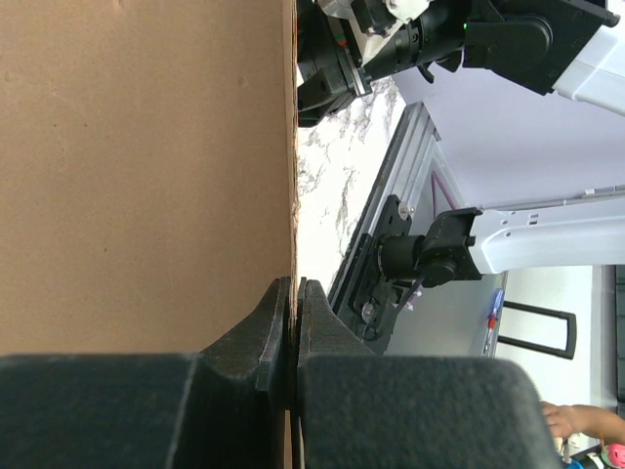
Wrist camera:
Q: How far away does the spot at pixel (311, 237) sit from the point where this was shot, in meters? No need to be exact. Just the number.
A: 0.45
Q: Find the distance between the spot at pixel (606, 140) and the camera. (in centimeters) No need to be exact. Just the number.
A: 61
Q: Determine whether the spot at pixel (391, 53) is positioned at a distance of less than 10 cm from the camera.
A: no
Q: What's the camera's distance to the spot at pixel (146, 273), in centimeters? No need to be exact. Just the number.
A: 16
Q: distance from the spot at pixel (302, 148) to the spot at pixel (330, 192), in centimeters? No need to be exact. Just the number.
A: 7
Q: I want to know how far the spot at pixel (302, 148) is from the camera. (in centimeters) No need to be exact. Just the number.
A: 45
